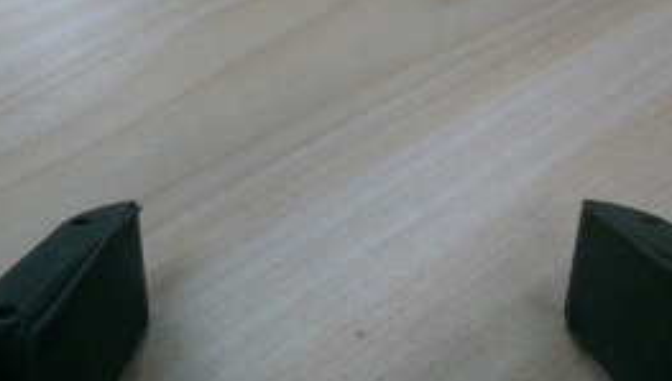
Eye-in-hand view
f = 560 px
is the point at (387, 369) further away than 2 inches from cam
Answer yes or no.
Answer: Yes.
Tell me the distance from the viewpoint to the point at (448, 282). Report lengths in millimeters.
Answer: 109 millimeters, roughly.
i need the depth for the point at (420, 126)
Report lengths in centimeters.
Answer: Close to 13 centimeters.
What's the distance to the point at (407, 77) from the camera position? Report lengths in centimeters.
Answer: Depth: 13 centimeters.
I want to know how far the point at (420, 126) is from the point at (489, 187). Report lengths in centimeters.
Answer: It's about 2 centimeters.
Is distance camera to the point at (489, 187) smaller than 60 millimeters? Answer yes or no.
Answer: No.
